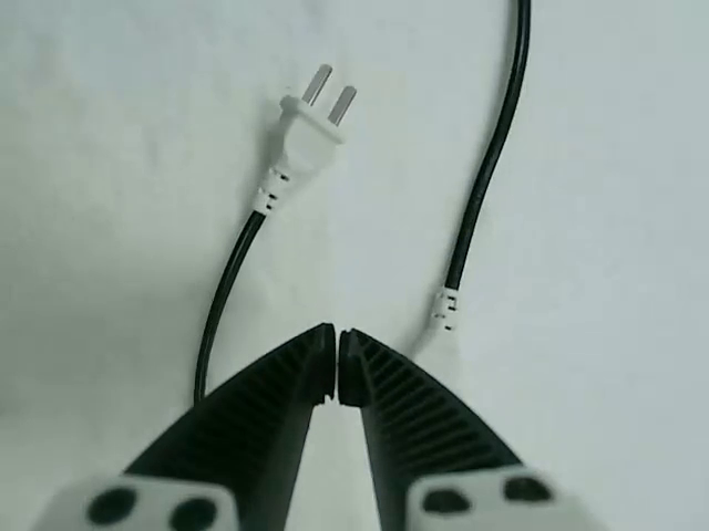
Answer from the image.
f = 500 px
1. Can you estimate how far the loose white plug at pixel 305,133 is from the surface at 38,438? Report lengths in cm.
~13.8 centimetres
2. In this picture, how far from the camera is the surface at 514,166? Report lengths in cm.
~19.8 centimetres
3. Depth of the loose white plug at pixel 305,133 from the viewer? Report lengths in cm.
~16.9 centimetres
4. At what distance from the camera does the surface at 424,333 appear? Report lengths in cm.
~18.9 centimetres
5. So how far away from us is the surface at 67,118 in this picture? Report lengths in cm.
~17.4 centimetres
